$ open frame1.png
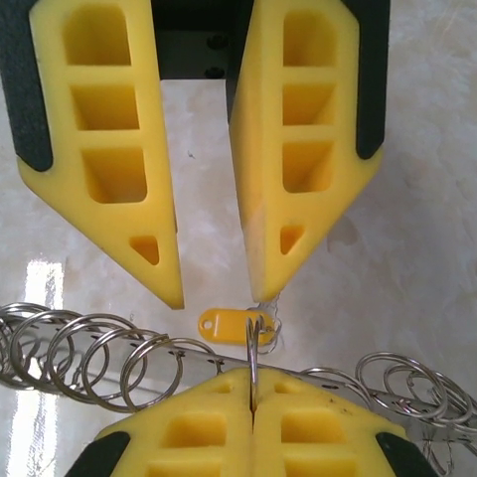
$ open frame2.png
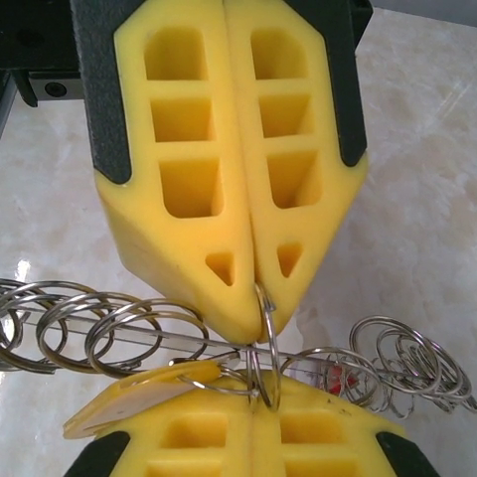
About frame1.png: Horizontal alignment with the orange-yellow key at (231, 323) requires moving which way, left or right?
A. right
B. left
B. left

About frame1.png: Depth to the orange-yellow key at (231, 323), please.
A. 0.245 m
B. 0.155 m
A. 0.245 m

